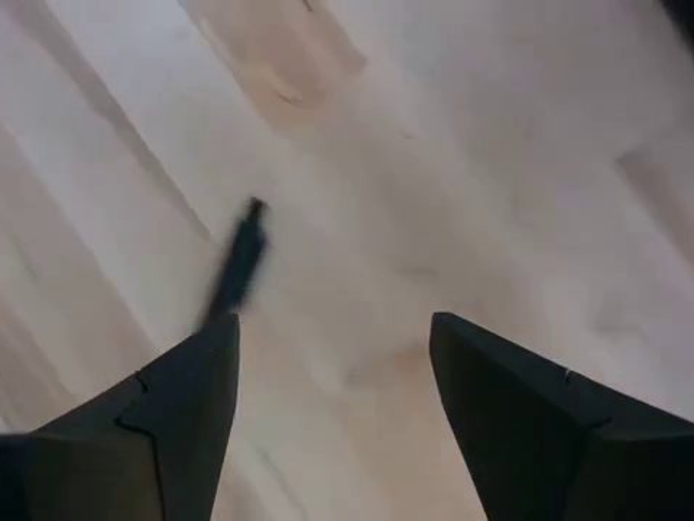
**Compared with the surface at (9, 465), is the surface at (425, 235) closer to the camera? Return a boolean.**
False

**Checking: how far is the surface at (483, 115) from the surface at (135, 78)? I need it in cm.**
Around 13.8 cm, point to point.

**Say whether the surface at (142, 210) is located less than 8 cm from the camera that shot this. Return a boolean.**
False

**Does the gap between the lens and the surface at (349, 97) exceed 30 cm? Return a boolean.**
False

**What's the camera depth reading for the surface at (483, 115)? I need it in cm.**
The camera is 17.5 cm from the surface at (483, 115).

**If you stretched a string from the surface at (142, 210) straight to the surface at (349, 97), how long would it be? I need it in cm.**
Around 9.3 cm, point to point.

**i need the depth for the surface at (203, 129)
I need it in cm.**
I'd estimate 18.3 cm.

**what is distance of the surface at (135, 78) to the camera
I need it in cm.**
The surface at (135, 78) sits about 18.4 cm away.

